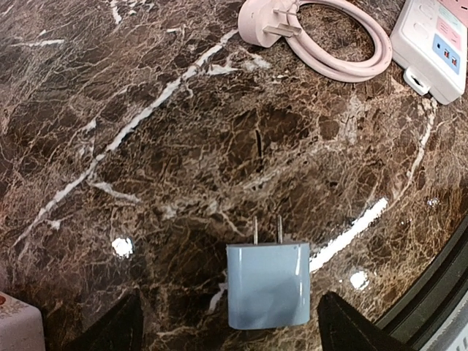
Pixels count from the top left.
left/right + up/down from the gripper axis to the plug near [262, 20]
1.9 centimetres to the right / 12.2 centimetres up
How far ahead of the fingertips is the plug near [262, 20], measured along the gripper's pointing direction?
about 10.3 centimetres
